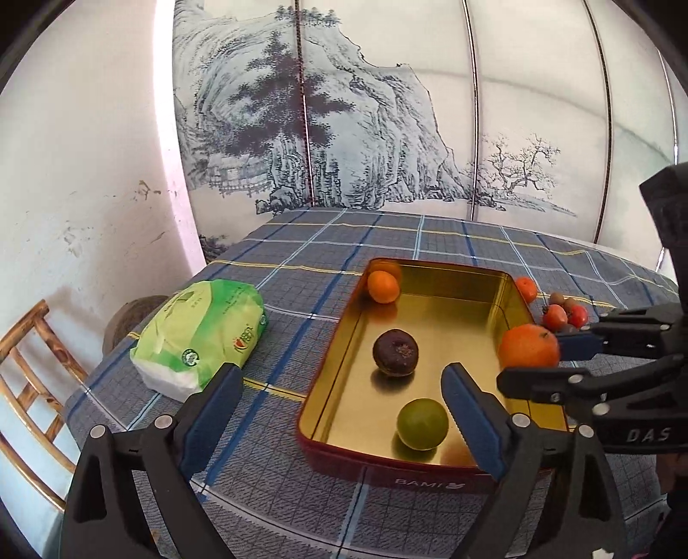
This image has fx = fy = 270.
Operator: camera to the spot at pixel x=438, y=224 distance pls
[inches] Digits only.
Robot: 22.7
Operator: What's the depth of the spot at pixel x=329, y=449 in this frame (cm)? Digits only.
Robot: 12.5
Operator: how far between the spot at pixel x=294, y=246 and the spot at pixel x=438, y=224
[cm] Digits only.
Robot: 33.5
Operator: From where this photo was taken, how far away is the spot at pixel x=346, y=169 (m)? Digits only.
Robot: 0.715
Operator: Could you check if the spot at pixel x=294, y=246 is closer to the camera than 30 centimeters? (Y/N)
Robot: N
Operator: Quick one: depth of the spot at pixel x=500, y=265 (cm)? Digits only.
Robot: 39.2
